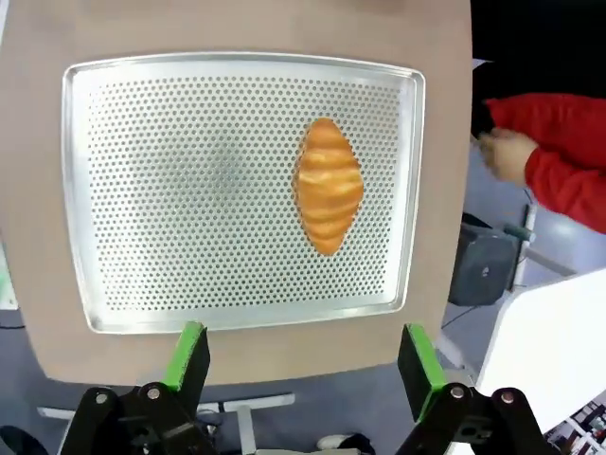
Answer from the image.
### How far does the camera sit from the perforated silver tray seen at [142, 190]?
33.5 cm

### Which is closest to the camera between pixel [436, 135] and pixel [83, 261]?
pixel [83, 261]

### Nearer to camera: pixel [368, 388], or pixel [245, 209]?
pixel [245, 209]

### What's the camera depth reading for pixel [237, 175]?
35.6 cm

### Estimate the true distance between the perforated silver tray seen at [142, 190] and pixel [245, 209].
11.5 cm

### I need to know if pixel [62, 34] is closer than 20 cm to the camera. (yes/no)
no

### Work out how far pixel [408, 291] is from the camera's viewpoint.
45.0 cm

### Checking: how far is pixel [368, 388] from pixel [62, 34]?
186.6 cm

